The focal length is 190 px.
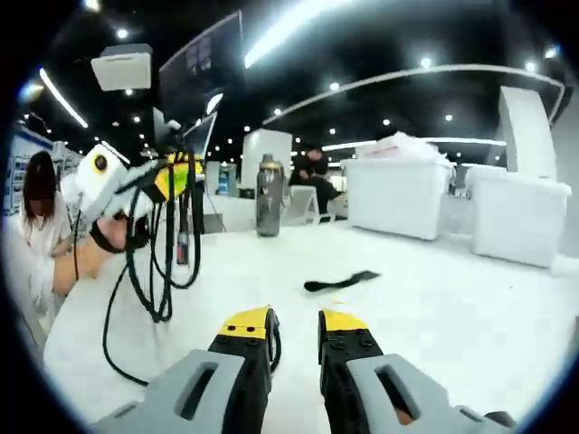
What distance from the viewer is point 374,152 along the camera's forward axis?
0.69 meters

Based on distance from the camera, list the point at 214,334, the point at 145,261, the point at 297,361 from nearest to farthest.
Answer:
the point at 297,361 → the point at 214,334 → the point at 145,261

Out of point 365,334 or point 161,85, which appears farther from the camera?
point 161,85

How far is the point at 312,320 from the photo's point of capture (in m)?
0.18

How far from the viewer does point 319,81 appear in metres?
2.73

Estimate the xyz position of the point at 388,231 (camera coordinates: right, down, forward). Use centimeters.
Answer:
(32.0, 5.2, 63.5)

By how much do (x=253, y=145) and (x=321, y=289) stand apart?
199.40 inches

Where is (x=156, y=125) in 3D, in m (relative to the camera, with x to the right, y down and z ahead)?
(-1.067, -0.692, 1.013)

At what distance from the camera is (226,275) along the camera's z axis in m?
0.28

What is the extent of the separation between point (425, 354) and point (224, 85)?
0.83 m

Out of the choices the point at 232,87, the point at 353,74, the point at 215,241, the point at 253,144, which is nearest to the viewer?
the point at 215,241

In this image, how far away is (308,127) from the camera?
4751mm

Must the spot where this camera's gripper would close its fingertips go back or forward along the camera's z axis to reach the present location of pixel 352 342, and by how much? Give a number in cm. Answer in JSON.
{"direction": "back", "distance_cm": 6.0}

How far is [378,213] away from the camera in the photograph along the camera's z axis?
65.3cm

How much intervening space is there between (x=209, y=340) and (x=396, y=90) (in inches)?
150.39

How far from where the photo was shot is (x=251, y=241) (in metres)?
0.49

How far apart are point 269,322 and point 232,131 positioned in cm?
579.6

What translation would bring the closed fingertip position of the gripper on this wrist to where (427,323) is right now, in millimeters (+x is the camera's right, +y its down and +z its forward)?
(133, 64, 28)

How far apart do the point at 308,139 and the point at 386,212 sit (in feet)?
16.75

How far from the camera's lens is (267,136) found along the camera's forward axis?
479.9cm

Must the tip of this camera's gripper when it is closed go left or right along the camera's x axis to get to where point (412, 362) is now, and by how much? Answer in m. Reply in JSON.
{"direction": "right", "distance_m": 0.086}

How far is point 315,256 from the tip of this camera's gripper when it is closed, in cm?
27.2

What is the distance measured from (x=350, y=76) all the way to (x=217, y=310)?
343.7 cm

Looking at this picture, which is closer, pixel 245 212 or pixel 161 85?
pixel 161 85

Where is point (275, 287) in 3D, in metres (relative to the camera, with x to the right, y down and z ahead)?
(-0.033, 0.098, 0.255)

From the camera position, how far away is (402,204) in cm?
57.4

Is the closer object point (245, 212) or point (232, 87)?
point (232, 87)
